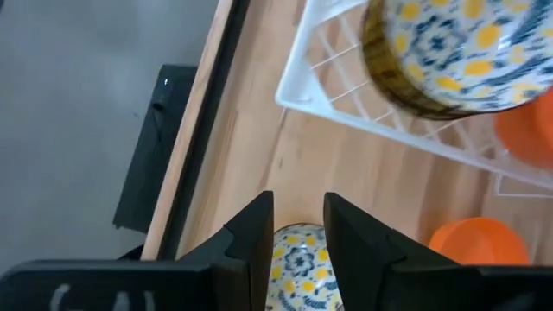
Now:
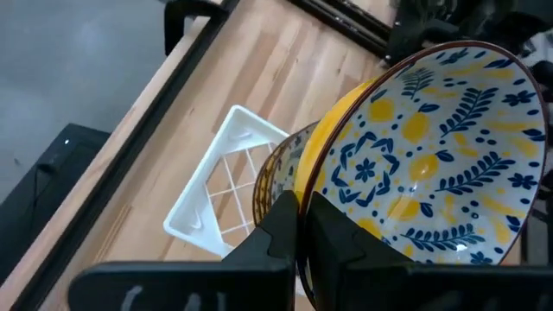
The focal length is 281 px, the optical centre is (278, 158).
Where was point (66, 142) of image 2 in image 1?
[166, 81]
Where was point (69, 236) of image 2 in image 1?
[196, 141]
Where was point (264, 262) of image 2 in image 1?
on the gripper
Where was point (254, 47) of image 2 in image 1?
out of view
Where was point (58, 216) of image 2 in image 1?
[184, 127]
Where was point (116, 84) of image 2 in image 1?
[187, 25]
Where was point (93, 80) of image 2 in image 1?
[168, 27]
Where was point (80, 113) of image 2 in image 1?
[166, 61]
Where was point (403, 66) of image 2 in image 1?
moved
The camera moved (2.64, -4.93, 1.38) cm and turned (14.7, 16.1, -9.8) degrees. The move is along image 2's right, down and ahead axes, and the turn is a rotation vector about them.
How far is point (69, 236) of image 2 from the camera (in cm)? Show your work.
In image 1: (196, 141)
Lens distortion: small
With the camera's turn undone = (196, 141) rotated by (-14.7, -16.1, 9.8) degrees = (97, 193)
Shift in y = 193 − 236 = -43 px
Pixels from centre = 193 − 158 = 35 px
Depth = (focal length × move down − pixels from centre × move ahead) / shift = (281 × (-4.93) − 35 × 1.38) / (-43) = (-1385.33 − 48.3) / (-43) = -1433.63 / (-43) = 33.3 cm
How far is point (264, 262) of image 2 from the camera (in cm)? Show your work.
In image 1: it moves with the camera, so can't triangulate
Depth by eye ≈ 5.7 cm
